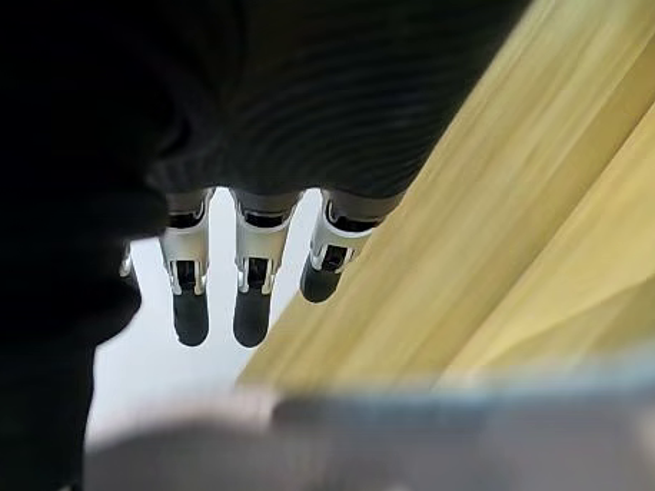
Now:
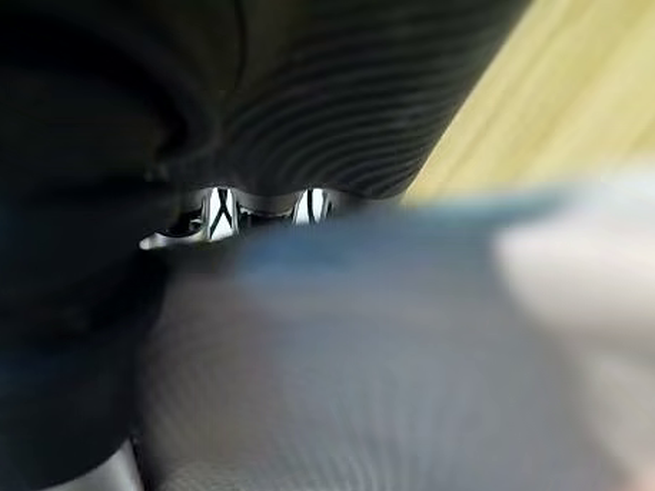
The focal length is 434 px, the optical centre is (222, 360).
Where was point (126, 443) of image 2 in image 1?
on the gripper
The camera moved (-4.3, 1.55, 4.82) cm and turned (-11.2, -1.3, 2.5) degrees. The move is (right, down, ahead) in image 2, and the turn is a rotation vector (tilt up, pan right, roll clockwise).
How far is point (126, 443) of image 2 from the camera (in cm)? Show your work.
Same point in image 1: it moves with the camera, so can't triangulate
Estimated depth ≈ 7.2 cm
